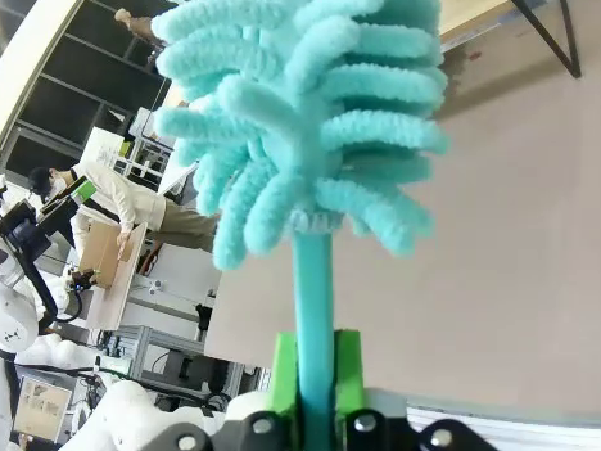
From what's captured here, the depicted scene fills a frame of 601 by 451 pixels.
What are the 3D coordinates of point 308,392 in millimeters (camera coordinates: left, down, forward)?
(-2, 44, 117)

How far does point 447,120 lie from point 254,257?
0.593m

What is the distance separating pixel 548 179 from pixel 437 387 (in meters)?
0.313

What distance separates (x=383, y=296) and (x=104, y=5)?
5390mm

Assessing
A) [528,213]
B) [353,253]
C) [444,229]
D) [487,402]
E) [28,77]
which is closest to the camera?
[487,402]

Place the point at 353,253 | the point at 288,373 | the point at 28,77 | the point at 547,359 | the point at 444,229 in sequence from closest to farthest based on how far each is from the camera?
the point at 288,373, the point at 547,359, the point at 444,229, the point at 353,253, the point at 28,77

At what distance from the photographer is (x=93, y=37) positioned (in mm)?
4684

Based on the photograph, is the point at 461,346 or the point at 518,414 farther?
the point at 461,346

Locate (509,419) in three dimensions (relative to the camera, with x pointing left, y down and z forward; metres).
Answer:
(-0.242, 0.225, 0.467)

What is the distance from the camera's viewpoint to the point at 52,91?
14.875 ft

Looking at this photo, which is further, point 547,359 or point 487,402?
point 487,402

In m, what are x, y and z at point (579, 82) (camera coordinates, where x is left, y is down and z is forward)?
(-0.387, -0.201, 0.542)

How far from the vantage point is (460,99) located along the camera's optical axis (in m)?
0.743

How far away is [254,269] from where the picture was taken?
111.6cm

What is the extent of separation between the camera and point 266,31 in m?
0.091

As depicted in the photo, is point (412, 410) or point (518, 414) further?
point (412, 410)

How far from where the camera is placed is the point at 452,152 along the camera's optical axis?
714 mm

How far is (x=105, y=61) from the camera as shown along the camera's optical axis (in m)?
4.797

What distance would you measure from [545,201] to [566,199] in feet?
0.107

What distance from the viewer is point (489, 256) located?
583mm

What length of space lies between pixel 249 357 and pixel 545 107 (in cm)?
76.8

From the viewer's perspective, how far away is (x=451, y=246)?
0.647m

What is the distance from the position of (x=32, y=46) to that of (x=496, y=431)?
5.524m
